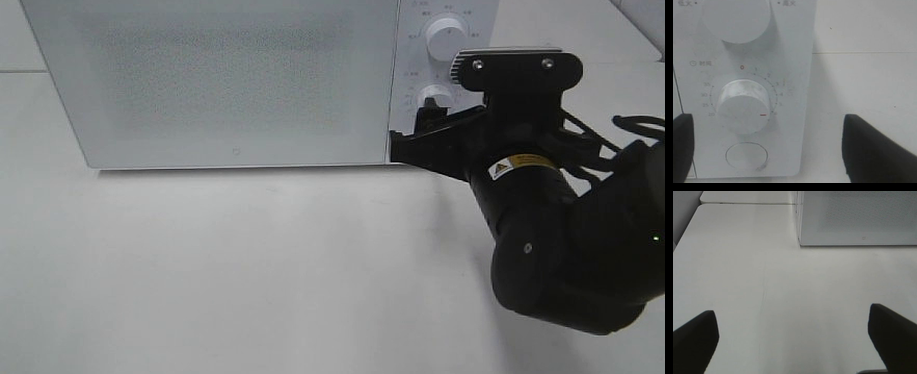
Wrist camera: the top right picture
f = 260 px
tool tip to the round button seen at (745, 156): 12.0 cm
